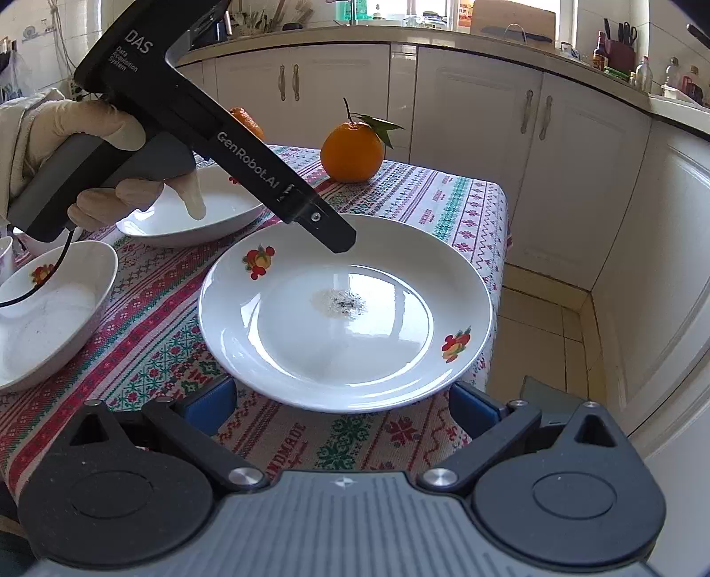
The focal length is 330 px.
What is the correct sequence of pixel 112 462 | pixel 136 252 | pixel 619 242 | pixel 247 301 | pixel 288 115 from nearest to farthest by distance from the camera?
1. pixel 112 462
2. pixel 247 301
3. pixel 136 252
4. pixel 619 242
5. pixel 288 115

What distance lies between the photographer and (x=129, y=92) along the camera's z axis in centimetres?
10.2

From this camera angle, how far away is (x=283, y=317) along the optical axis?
21.5 cm

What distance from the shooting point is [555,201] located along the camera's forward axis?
0.86 m

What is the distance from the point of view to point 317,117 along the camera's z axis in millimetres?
1042

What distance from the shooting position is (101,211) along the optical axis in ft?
0.46

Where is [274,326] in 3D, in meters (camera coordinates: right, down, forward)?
(-0.044, 0.013, 0.209)

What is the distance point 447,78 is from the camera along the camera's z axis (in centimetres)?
78.2

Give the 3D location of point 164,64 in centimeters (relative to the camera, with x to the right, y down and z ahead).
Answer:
(-7.8, -10.6, 10.0)

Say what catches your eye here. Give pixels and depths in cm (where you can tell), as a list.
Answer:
- patterned tablecloth (156,320): 21.6 cm
- white bowl (52,311)
- tiled floor (547,320): 99.4 cm
- white plate (346,311): 21.9 cm

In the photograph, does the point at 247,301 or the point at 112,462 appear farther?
the point at 247,301

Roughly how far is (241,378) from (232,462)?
0.268ft

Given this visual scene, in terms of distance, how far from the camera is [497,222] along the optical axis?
347 mm

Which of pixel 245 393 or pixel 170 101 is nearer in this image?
pixel 170 101

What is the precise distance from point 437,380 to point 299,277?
0.455ft

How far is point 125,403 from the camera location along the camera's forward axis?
164 millimetres

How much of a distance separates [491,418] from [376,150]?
363mm

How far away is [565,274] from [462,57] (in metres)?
0.80
